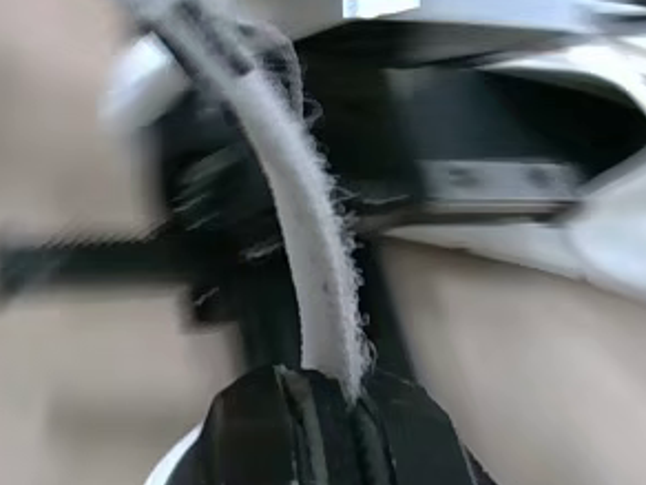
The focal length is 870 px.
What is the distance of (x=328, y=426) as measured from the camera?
74mm

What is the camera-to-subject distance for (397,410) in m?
0.08

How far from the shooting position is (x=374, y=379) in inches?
3.17

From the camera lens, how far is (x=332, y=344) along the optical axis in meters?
0.09

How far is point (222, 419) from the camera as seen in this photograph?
0.242 ft

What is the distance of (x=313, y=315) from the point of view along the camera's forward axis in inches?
3.36

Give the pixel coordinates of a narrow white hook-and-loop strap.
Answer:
(293, 193)

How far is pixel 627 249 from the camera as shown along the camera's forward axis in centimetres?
28.8
